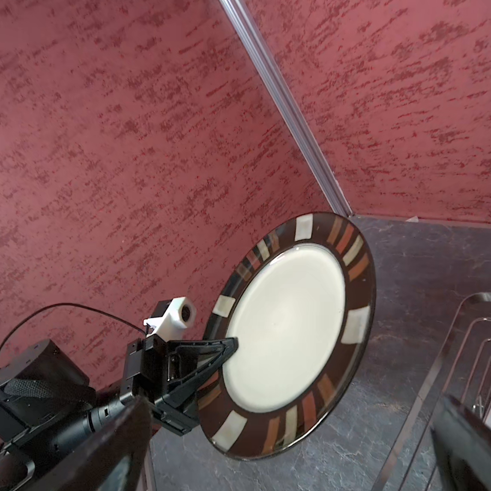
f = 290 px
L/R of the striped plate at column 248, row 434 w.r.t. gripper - Left
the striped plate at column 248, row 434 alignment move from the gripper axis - 2.9 centimeters to the left, 13.6 centimeters down
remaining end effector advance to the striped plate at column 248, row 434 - 8.0 centimeters
